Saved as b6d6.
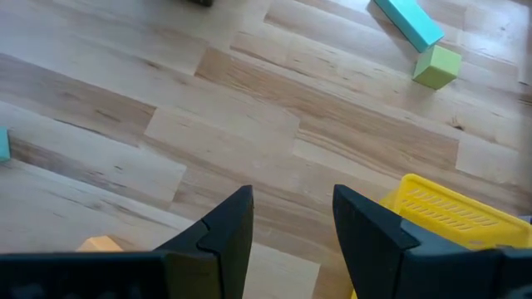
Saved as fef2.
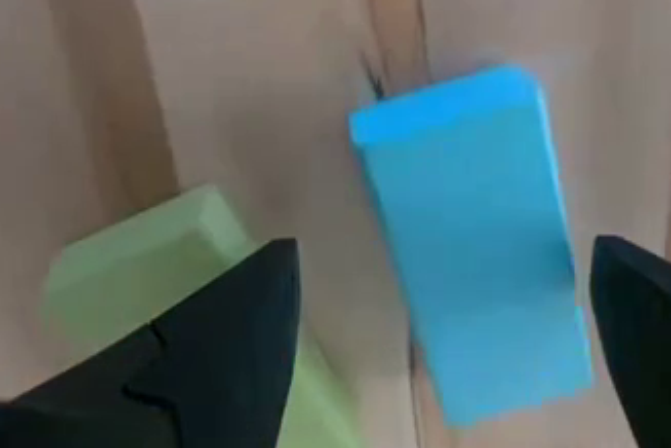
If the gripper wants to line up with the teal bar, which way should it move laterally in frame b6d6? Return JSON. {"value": "right"}
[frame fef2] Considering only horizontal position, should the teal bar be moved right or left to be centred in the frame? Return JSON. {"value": "left"}
